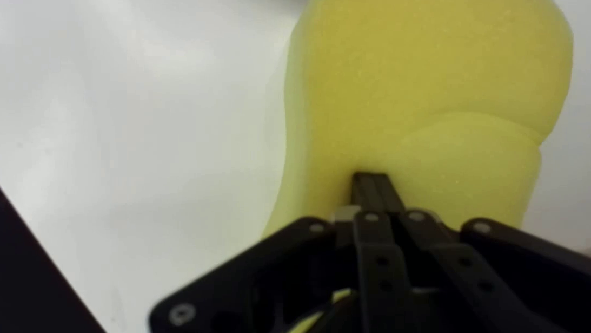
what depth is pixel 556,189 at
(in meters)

0.252 m.

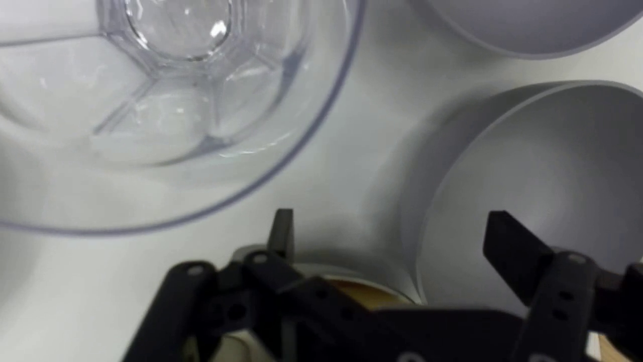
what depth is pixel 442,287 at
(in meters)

0.266 m.

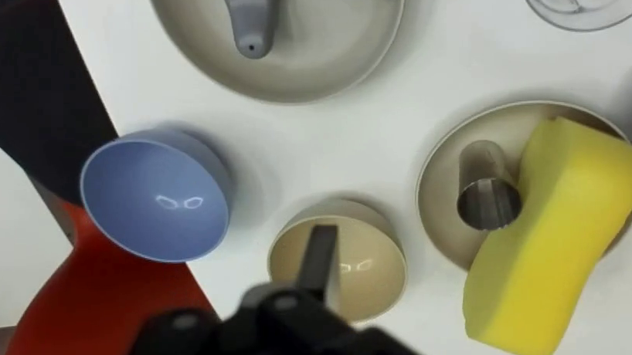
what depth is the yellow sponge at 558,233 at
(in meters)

0.455 m.

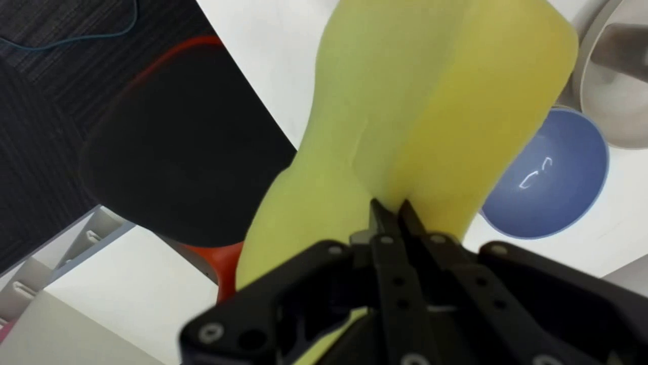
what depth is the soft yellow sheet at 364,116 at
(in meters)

0.185 m.

